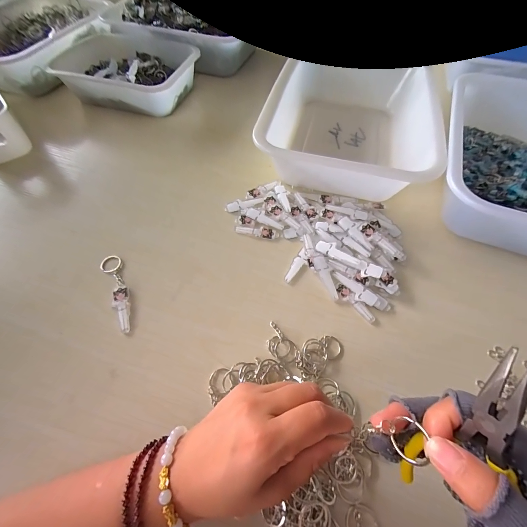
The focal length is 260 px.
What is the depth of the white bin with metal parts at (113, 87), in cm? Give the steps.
Endpoints: (50, 62), (191, 89)
Physical size ~ 30.2 cm
Apparent size = sqrt((191 - 50)**2 + (89 - 62)**2) = 144 px
Distance from the camera = focal length * physical size / apparent size = 260 * 30.2 / 144 = 54.5 cm
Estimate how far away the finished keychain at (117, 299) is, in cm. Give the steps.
Endpoints: (106, 257), (130, 331)
Physical size ~ 9.3 cm
Apparent size = sqrt((130 - 106)**2 + (331 - 257)**2) = 78 px
Distance from the camera = focal length * physical size / apparent size = 260 * 9.3 / 78 = 31.0 cm
